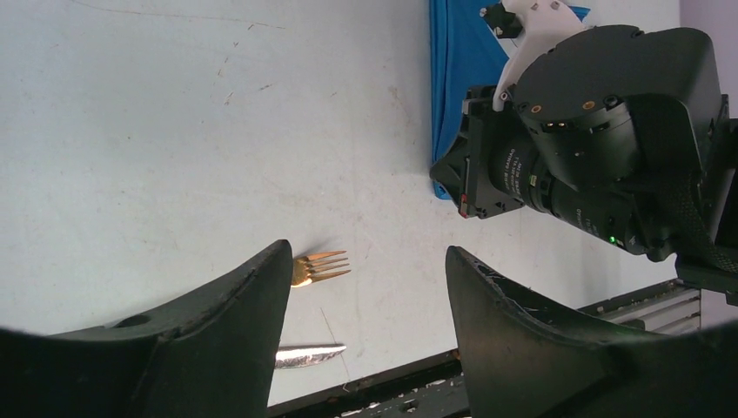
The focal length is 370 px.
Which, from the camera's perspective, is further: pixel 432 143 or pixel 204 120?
pixel 432 143

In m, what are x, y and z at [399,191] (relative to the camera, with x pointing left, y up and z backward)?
(-0.027, 0.019, -0.365)

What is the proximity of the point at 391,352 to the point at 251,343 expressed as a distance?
284 millimetres

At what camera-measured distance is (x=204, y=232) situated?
28.0cm

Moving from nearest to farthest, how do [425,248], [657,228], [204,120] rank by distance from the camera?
1. [657,228]
2. [204,120]
3. [425,248]

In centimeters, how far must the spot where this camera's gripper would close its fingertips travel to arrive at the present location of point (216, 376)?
7.9

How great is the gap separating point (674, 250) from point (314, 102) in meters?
0.267

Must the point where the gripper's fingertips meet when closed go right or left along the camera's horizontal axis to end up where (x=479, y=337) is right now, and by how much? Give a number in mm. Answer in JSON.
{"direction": "right", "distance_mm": 32}

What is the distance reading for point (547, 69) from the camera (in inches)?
6.76

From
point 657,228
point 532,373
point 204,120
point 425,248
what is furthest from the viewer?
point 425,248

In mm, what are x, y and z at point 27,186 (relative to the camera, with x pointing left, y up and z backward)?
(213, 15, -230)

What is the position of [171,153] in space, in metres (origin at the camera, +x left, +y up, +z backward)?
(0.144, 0.041, -0.269)

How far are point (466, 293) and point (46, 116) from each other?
10.88 inches

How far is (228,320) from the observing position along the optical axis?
0.086 m

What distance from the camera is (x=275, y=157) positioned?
0.306 meters

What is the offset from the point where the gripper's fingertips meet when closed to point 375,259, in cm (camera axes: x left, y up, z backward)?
(-0.6, -2.8, -20.3)

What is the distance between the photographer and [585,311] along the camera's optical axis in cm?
51.8

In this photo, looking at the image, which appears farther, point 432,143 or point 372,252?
point 432,143

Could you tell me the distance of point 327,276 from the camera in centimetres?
32.6

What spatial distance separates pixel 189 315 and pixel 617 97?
0.531 feet

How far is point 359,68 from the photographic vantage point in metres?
0.343

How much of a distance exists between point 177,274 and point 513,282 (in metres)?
0.248

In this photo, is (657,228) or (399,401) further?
(399,401)

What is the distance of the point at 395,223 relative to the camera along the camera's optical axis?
36.3 cm

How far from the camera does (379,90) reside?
1.160 ft

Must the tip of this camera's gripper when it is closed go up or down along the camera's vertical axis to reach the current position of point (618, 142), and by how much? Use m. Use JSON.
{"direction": "up", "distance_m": 0.046}

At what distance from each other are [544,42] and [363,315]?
25.9 centimetres
